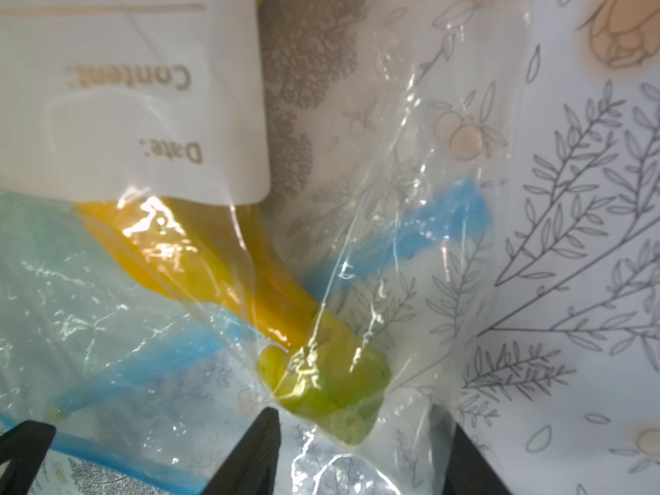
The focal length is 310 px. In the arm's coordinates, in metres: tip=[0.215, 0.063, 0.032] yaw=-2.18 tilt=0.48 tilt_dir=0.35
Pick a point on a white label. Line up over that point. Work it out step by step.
White label: pixel (85, 85)
Where the gripper would land: (370, 388)
Offset right in the picture: about -0.041 m
Offset up in the picture: about 0.086 m
Picture right, in the arm's axes = (cos(yaw), sin(yaw)) = (cos(-2.18), sin(-2.18)) = (-0.572, -0.820)
Picture up, in the arm's axes = (-sin(yaw), cos(yaw)) = (0.820, -0.572)
Move = offset right * picture right + offset up * picture up = -0.041 * (-0.572, -0.820) + 0.086 * (0.820, -0.572) = (0.094, -0.016) m
Goal = tip + move = (0.215, 0.063) + (0.094, -0.016) = (0.309, 0.047) m
Distance to move = sqrt(0.094^2 + (-0.016)^2) = 0.095 m
Already lined up (within 0.02 m)? 0.095 >= 0.02, so no
